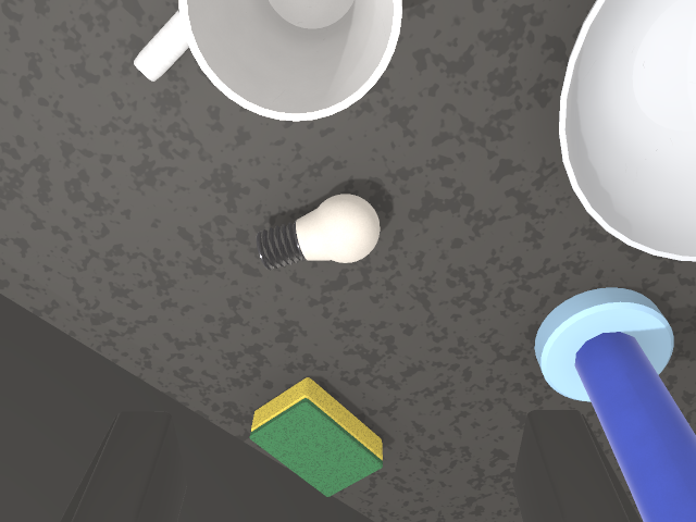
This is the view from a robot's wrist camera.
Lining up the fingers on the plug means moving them 98 millimeters to the left and 9 millimeters up.
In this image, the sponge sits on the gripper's left.
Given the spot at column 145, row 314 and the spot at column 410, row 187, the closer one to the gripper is the spot at column 410, row 187.
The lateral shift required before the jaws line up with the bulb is 14 millimeters to the left.
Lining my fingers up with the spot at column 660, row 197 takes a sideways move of 180 millimeters to the right.
